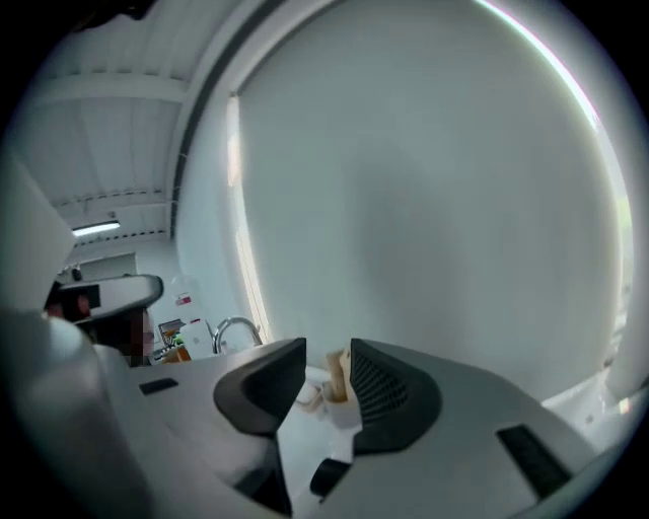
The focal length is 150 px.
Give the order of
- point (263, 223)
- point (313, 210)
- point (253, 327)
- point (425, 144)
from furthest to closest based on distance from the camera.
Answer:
point (263, 223)
point (313, 210)
point (253, 327)
point (425, 144)

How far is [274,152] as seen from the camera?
2.040 ft

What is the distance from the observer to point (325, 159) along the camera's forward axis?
491mm

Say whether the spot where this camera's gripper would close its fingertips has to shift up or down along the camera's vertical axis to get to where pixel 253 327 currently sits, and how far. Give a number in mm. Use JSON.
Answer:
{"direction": "down", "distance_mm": 175}

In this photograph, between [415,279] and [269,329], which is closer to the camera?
[415,279]

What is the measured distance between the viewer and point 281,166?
1.993 feet

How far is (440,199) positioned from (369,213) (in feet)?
0.668

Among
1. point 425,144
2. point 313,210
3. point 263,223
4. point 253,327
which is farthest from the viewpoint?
point 263,223

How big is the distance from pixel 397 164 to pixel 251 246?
2.445 ft

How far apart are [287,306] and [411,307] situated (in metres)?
0.530

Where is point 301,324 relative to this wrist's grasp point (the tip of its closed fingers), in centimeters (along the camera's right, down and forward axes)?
(-10.5, 24.8, 55.6)

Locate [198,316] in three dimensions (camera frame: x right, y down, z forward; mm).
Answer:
(-1367, 618, 1301)

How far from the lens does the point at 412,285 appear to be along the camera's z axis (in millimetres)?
405

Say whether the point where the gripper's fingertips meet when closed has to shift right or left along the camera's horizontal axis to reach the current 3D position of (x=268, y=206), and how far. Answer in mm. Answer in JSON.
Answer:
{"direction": "left", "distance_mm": 270}

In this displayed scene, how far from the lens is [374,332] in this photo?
48.4 cm

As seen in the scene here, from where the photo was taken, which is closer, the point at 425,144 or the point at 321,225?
the point at 425,144

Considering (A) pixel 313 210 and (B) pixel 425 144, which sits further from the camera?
(A) pixel 313 210

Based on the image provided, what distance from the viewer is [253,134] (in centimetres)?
69.5

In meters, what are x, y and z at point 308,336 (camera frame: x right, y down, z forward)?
(-0.079, 0.350, 0.651)

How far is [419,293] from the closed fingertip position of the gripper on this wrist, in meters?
0.402

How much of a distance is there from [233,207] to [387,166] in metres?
0.762

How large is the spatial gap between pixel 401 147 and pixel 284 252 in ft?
1.920

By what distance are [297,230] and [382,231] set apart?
0.334m

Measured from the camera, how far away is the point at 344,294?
530 millimetres

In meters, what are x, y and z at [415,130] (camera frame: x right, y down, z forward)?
(0.254, -0.368, 0.323)

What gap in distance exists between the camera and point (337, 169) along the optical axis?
476 mm

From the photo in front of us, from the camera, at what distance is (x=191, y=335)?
1.166m
